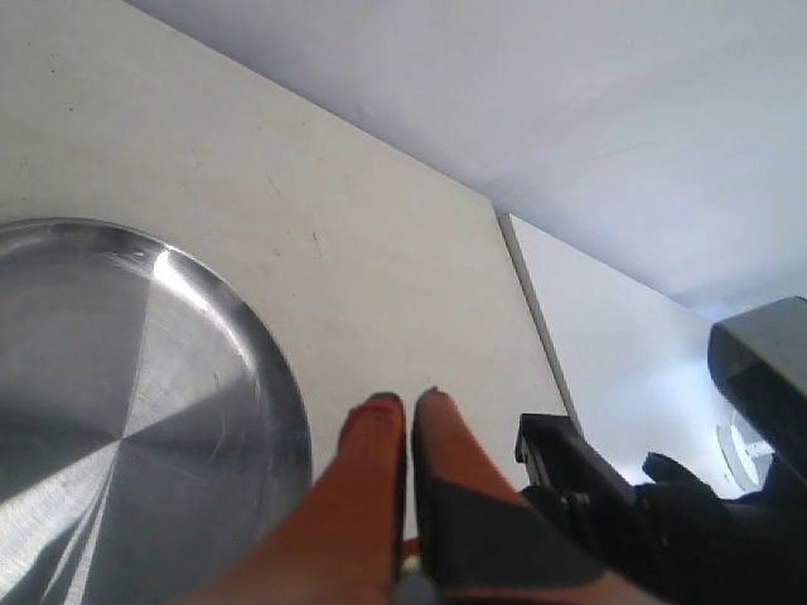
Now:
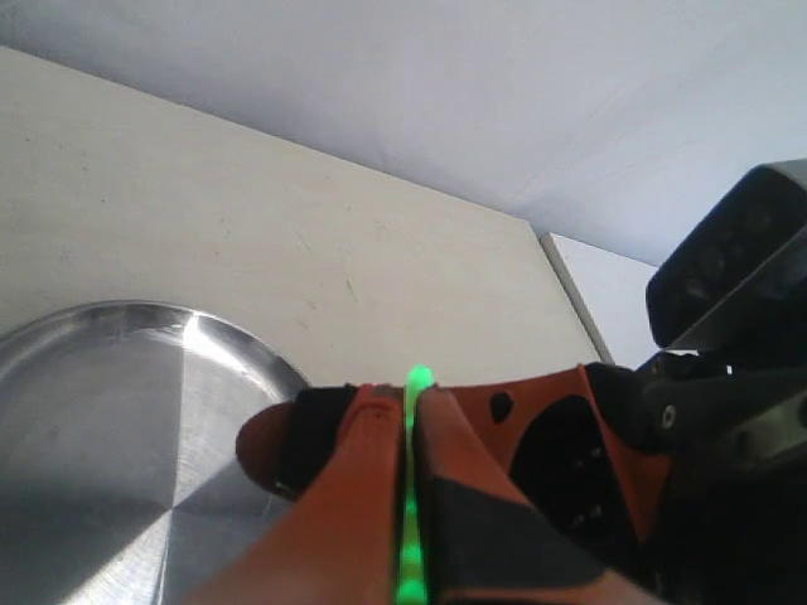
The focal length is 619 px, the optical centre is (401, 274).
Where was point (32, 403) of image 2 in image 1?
out of view
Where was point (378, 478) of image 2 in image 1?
on the gripper
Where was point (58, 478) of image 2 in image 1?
[4, 395]
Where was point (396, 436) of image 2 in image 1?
on the gripper
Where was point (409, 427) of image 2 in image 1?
on the gripper
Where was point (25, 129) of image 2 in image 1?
out of view
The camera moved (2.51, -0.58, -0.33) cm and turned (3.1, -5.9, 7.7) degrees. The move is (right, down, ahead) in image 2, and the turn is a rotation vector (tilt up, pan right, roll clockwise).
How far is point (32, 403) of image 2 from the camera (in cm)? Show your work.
In image 1: out of view, so can't triangulate
Depth by eye ≈ 32.0 cm
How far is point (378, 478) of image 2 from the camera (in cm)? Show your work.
In image 1: it moves with the camera, so can't triangulate
Depth by eye ≈ 8.5 cm
